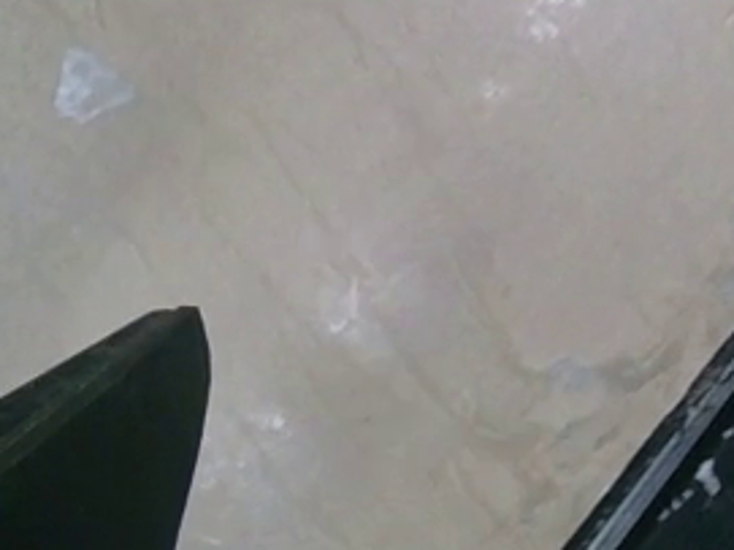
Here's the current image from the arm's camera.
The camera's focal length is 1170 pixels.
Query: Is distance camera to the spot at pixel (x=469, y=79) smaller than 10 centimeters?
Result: no
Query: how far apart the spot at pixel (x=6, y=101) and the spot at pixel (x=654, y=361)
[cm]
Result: about 18.2 centimeters
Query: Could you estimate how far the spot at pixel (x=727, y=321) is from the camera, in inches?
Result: about 12.9 inches
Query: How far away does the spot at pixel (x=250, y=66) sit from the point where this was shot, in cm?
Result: about 28.1 centimeters
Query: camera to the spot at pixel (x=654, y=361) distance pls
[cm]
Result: about 32.7 centimeters
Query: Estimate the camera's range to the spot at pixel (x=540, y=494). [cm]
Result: about 33.2 centimeters
